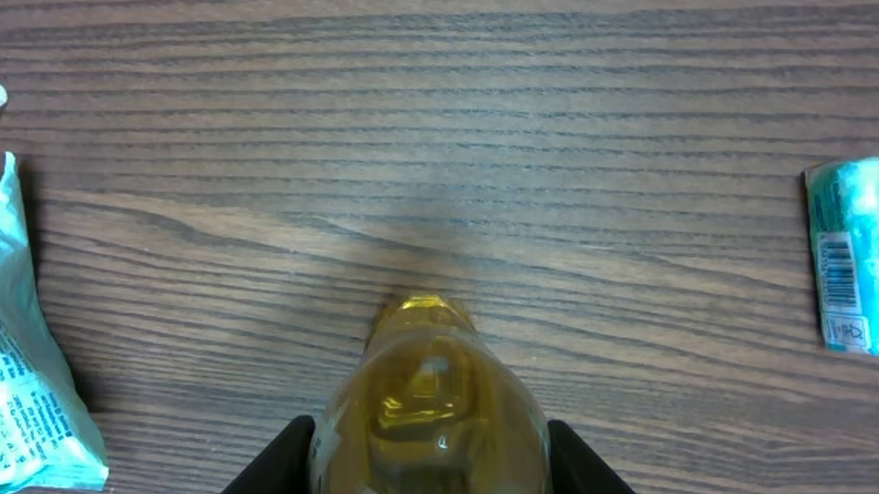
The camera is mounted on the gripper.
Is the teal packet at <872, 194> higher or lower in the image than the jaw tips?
In the image, the teal packet at <872, 194> appears higher than the jaw tips.
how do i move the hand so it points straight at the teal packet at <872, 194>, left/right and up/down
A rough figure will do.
16cm to the right and 2cm up to line up with the teal packet at <872, 194>.
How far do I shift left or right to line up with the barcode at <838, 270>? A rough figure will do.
For the barcode at <838, 270>: 15cm to the right.
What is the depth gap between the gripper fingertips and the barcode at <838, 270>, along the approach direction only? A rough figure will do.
10cm along the approach axis.
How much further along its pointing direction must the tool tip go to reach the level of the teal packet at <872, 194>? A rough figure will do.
11cm ahead.
